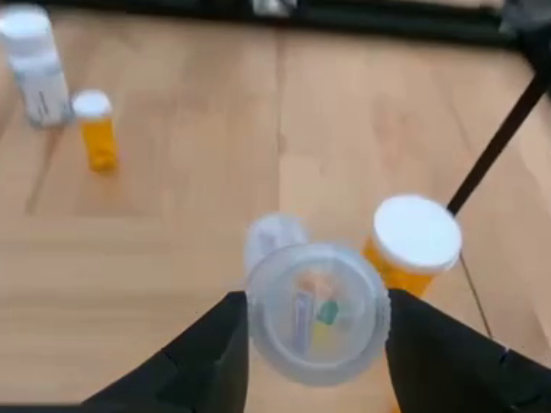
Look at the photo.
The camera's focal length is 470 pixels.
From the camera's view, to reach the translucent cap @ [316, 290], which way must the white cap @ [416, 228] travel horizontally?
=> Left.
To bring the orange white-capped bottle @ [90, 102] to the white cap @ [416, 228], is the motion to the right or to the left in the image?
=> Right.
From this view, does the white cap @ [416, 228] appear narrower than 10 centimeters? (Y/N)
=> Y.
